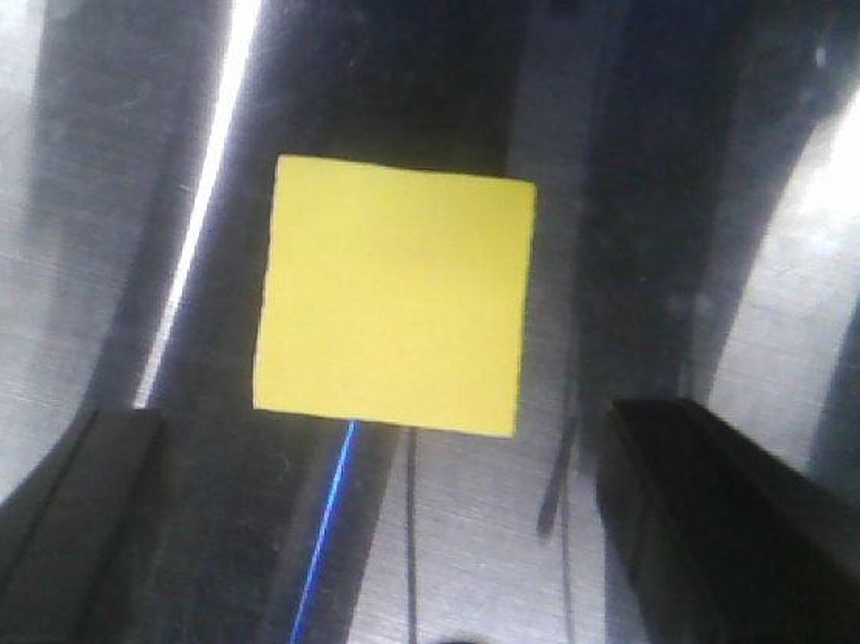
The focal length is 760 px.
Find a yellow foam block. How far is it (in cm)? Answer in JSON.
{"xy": [392, 315], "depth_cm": 17.9}
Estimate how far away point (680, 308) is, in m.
0.233
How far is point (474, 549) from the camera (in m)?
0.232
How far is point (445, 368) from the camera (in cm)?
17.8
